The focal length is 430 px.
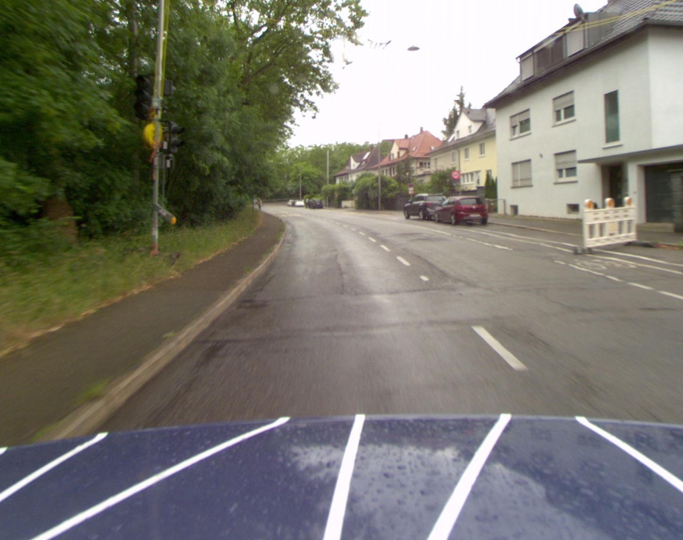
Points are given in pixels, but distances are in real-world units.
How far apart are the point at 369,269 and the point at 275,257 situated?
10.3ft

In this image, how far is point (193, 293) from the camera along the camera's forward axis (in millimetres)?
7516

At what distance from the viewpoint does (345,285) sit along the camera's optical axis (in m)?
8.35

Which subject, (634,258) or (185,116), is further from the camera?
(185,116)

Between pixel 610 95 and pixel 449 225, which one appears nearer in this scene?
pixel 610 95

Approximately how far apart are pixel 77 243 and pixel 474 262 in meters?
9.14

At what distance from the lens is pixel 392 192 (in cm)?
4546

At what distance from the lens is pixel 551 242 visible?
535 inches

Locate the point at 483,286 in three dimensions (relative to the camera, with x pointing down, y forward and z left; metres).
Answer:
(0.27, 7.67, -2.53)

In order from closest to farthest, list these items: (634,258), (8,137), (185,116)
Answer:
(8,137), (634,258), (185,116)

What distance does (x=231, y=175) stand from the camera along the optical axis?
17078mm

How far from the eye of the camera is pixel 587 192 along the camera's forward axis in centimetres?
1925

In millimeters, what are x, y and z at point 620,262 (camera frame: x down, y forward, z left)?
(-178, 9278, -6166)

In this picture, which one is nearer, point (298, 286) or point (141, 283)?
point (141, 283)

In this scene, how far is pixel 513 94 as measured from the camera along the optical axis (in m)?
23.8

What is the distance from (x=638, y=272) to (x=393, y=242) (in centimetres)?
831

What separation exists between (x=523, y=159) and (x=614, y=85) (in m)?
7.76

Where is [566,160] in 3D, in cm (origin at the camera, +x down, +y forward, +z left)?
(-550, 2058, -1138)

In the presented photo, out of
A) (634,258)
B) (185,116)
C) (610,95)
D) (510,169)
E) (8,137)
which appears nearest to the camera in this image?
(8,137)

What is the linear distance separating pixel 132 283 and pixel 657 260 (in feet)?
34.5

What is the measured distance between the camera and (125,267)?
8534 mm

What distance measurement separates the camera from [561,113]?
66.9ft

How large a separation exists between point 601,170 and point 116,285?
19313 mm
